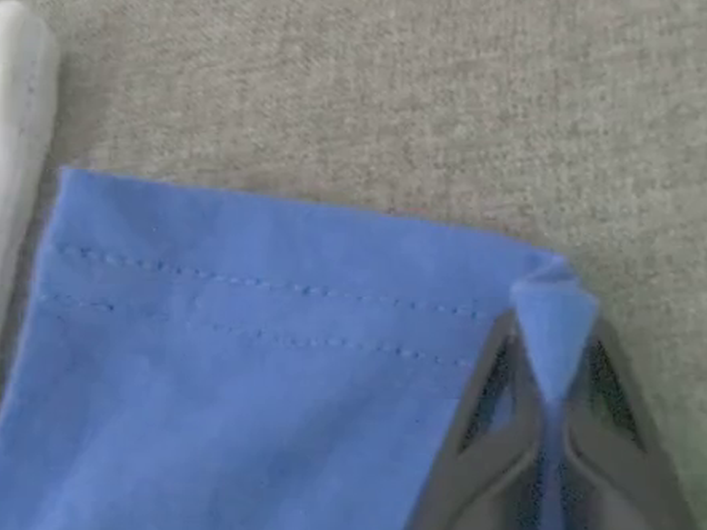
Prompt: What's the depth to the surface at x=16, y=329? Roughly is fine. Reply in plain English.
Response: Approximately 15 cm.

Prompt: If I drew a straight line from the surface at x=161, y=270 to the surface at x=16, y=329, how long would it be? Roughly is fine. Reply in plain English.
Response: Roughly 4 cm in a straight line.

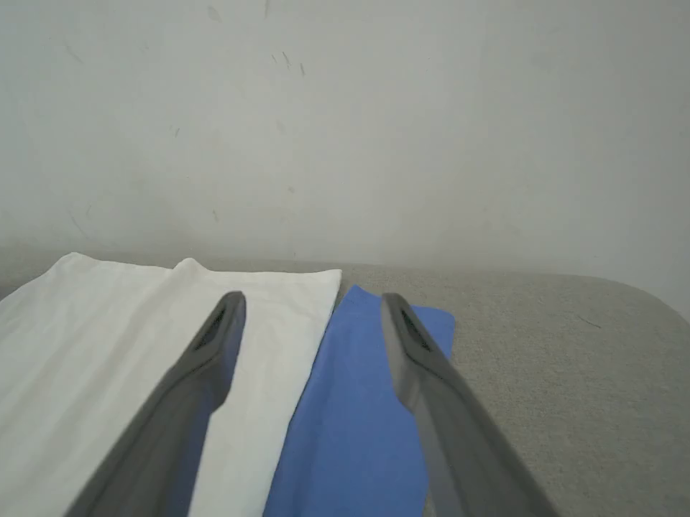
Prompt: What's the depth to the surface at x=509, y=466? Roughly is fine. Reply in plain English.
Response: Approximately 6 cm.

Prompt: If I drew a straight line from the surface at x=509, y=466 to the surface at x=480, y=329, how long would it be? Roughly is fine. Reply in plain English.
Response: Roughly 29 cm in a straight line.

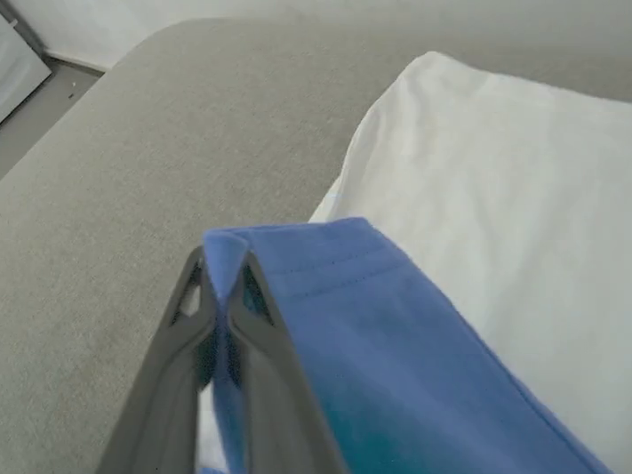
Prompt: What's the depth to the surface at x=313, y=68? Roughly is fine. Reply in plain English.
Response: Approximately 34 cm.

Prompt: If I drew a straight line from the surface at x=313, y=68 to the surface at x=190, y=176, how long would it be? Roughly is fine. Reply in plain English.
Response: Roughly 13 cm in a straight line.

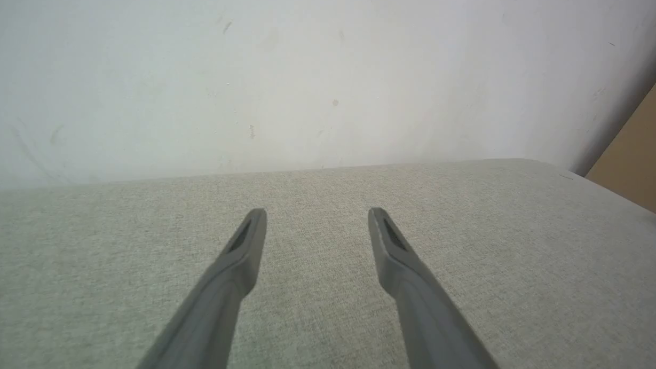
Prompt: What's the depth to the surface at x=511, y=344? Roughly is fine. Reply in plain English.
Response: Approximately 13 cm.

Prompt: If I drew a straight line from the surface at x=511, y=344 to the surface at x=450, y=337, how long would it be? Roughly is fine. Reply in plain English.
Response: Roughly 11 cm in a straight line.

